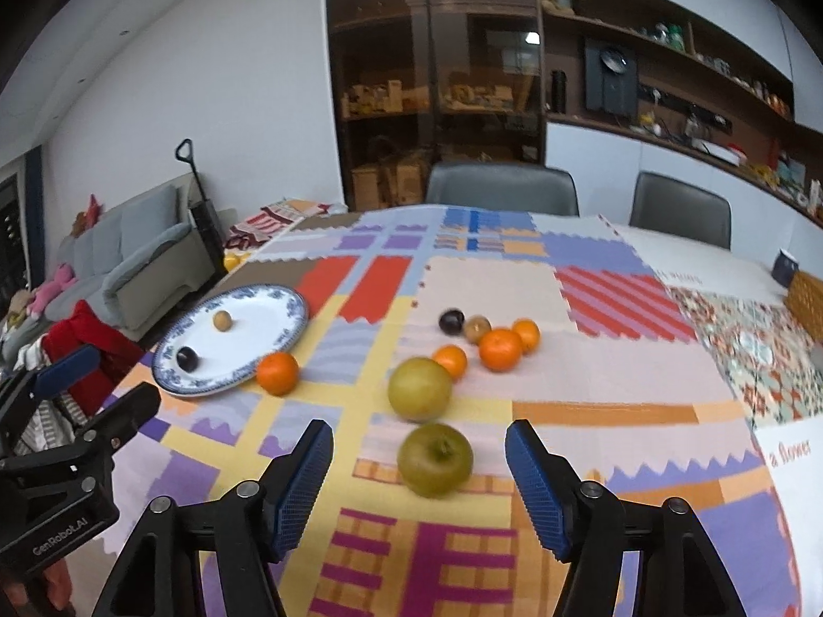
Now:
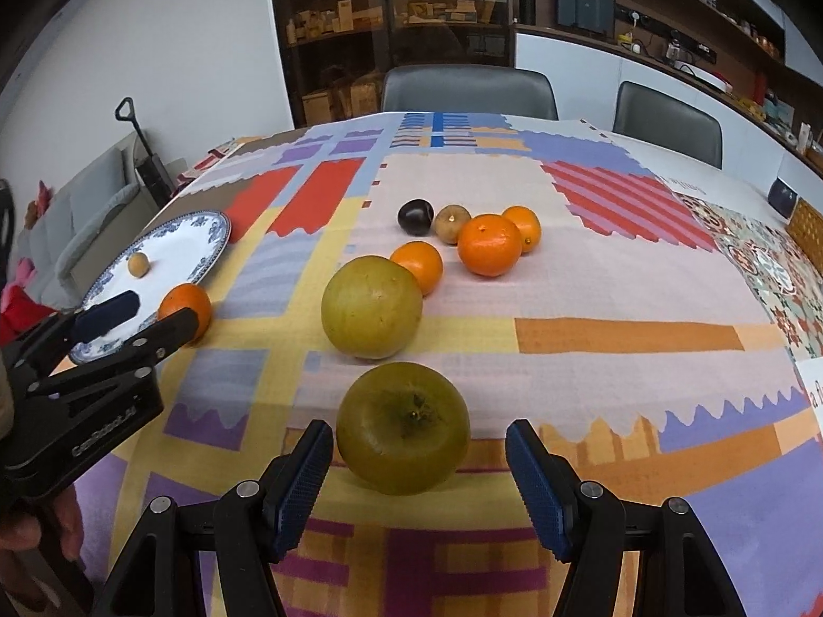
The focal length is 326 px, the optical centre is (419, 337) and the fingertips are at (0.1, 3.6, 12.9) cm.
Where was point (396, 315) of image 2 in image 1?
[436, 397]
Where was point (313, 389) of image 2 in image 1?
[377, 437]
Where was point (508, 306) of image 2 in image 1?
[509, 392]
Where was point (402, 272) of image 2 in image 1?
[440, 369]
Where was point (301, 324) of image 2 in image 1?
[368, 394]
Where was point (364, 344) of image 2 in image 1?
[414, 413]
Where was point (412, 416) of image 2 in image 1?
[442, 451]
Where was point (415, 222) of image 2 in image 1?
[451, 326]
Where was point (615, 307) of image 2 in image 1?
[589, 394]
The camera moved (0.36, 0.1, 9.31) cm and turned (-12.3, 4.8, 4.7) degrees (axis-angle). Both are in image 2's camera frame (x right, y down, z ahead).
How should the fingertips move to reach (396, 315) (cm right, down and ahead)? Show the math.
Match in image 1: (436, 397)
Lens distortion: small
Without the rotation = (436, 397) rotated by (12.3, -4.8, -4.7) degrees = (410, 326)
Disparity in x = 410 - 396 = 14 px
Pixels from centre = 410 - 419 = -9 px
Depth = (focal length * move right - pixels from centre * move ahead) / disparity = (326 * 0.36 - (-9) * 9.31) / 14 = (117.36 - (-83.79)) / 14 = 201.15 / 14 = 14.4 cm
Right of the camera = (x - centre x) * depth / focal length = (396 - 419) * 14.4 / 326 = -1.0 cm
Down from the camera = (y - centre y) * depth / focal length = (315 - 337) * 14.4 / 326 = -1.0 cm
From the fingertips = (right, down, depth) - fingertips = (-1.0, -1.0, 14.4) - (0.1, 3.6, 12.9) = (-1.1, -4.6, 1.5) cm
Between the fingers? no
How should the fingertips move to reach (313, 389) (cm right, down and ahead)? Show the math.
Match in image 1: (377, 437)
Lens distortion: too large to triangulate
Depth by eye: about 15.6 cm
Right of the camera: about -5.3 cm
Down from the camera: about 2.6 cm
From the fingertips = (right, down, depth) - fingertips = (-5.3, 2.6, 15.6) - (0.1, 3.6, 12.9) = (-5.4, -1.0, 2.7) cm
Between the fingers? no
